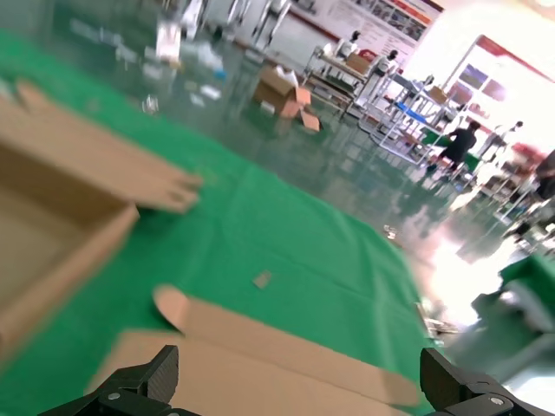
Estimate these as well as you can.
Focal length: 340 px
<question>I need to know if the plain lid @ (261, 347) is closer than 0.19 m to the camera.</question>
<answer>no</answer>
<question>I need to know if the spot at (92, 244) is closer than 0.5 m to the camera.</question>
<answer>yes</answer>
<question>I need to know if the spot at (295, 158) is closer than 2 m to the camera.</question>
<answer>no</answer>
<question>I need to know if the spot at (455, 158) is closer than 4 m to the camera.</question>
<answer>no</answer>
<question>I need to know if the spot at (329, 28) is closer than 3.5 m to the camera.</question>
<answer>no</answer>
